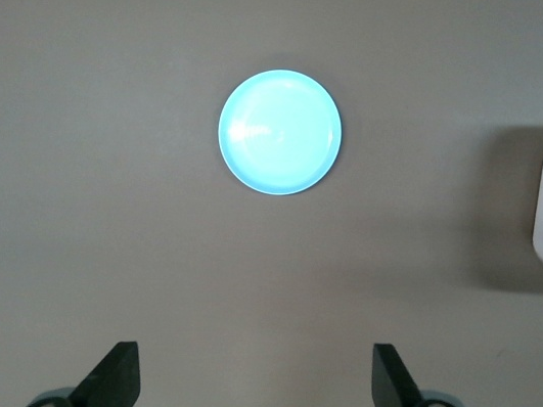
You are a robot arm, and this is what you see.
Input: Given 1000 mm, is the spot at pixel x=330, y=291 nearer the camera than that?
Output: yep
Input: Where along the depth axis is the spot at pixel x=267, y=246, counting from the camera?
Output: Estimated at 638 mm.
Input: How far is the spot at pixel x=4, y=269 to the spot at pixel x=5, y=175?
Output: roughly 161 mm
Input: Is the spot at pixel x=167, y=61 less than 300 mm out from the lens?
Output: nope
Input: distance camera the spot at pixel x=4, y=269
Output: It's 679 mm away.
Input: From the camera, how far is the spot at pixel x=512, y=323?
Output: Maybe 617 mm.
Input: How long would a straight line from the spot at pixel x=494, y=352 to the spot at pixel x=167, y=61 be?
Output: 698 mm or so.
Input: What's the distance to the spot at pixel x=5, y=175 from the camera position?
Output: It's roughly 662 mm from the lens.
